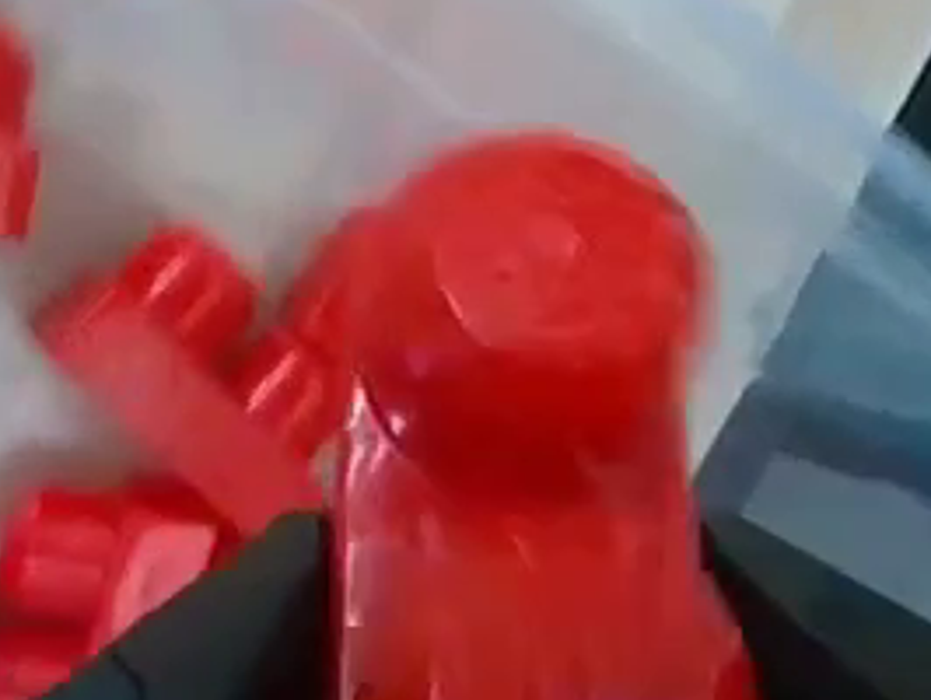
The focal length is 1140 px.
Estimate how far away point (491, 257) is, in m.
0.08
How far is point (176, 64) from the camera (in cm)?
24.3
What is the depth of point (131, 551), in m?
0.23
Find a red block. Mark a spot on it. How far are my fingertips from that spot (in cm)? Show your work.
Where the fingertips would meet: pixel (518, 568), depth ≈ 11.0 cm
Red block: pixel (530, 554), depth ≈ 8.3 cm
Ahead = object depth - fingertip depth = 8.3 - 11.0 = -2.7 cm
Right of the fingertips ≈ -0.2 cm
Down from the fingertips ≈ -0.6 cm
Straight-line distance = √(ahead² + right² + down²) = √((-2.7)² + (-0.2)² + (-0.6)²) = 2.8 cm
